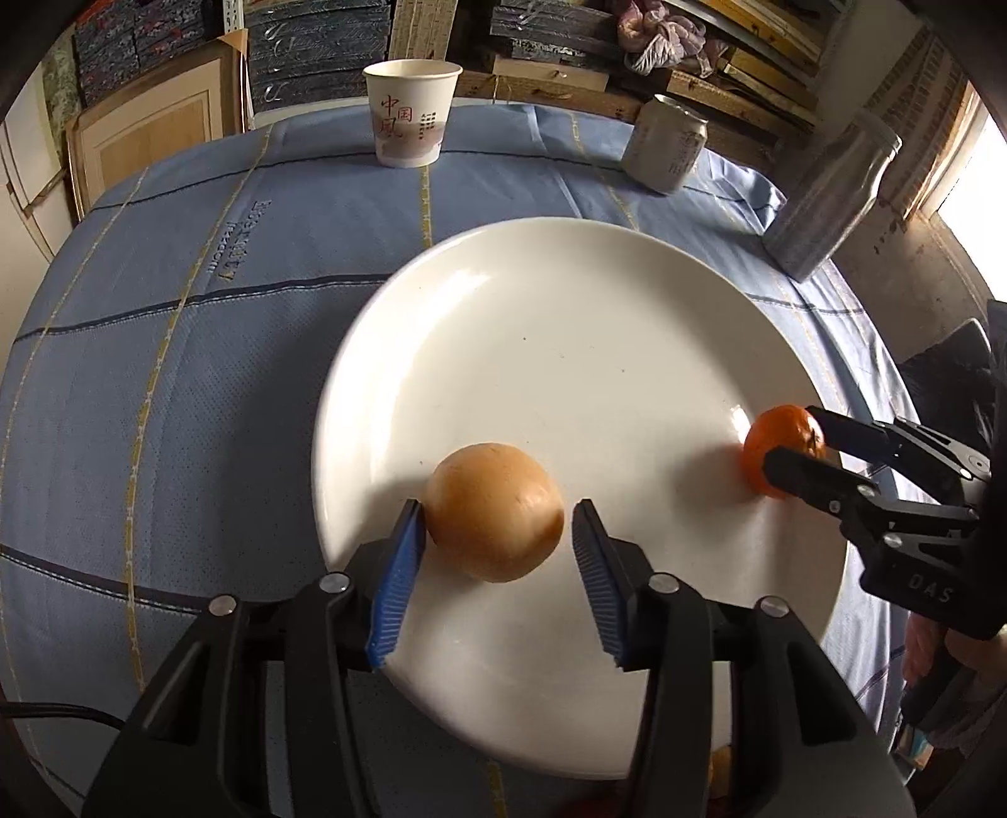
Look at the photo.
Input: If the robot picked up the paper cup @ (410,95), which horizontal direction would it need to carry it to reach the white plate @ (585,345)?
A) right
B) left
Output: A) right
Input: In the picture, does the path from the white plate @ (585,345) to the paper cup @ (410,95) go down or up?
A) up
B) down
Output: A) up
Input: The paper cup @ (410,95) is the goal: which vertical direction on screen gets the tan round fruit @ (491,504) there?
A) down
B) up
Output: B) up
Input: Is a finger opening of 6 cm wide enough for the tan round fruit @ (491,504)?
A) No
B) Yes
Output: B) Yes
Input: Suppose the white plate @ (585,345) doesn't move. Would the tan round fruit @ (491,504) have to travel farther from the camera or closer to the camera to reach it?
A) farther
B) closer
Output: A) farther
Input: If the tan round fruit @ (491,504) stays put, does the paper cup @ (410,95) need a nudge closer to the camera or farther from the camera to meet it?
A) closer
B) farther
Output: A) closer
